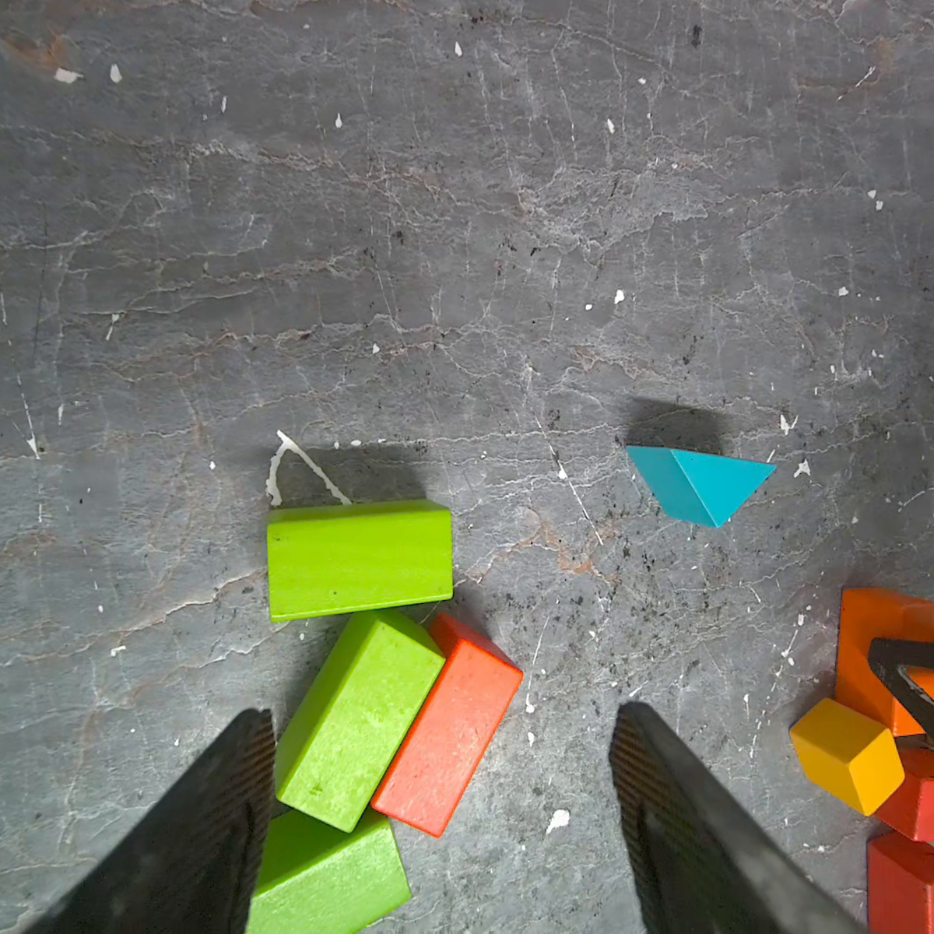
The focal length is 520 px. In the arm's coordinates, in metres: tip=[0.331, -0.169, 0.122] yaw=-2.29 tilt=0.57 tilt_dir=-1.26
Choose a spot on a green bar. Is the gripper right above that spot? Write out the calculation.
Green bar: pixel (357, 720)
Going straight down, the gripper lands at: (366, 620)
Error right in the image ≈ -0.003 m
Error up in the image ≈ -0.030 m
Image right, in the arm's axes = (cos(yaw), sin(yaw)) = (cos(-2.29), sin(-2.29)) = (-0.659, -0.752)
Image up, in the arm's axes = (-sin(yaw), cos(yaw)) = (0.752, -0.659)
Move = error right × image right + error up × image up = -0.003 × (-0.659, -0.752) + (-0.030) × (0.752, -0.659) = (-0.021, 0.022) m
Target = tip + move = (0.331, -0.169) + (-0.021, 0.022) = (0.310, -0.147) m
Length of the move = √((-0.021)² + 0.022²) = 0.030 m
Lined up (within 0.02 m)? 0.030 ≥ 0.02, so no
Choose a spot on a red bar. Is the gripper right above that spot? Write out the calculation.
Red bar: pixel (458, 751)
Going straight down, the gripper lands at: (366, 620)
Error right in the image ≈ 0.032 m
Error up in the image ≈ -0.046 m
Image right, in the arm's axes = (cos(yaw), sin(yaw)) = (cos(-2.29), sin(-2.29)) = (-0.659, -0.752)
Image up, in the arm's axes = (-sin(yaw), cos(yaw)) = (0.752, -0.659)
Move = error right × image right + error up × image up = 0.032 × (-0.659, -0.752) + (-0.046) × (0.752, -0.659) = (-0.056, 0.006) m
Target = tip + move = (0.331, -0.169) + (-0.056, 0.006) = (0.275, -0.163) m
Length of the move = √((-0.056)² + 0.006²) = 0.056 m
Lined up (within 0.02 m)? 0.056 ≥ 0.02, so no
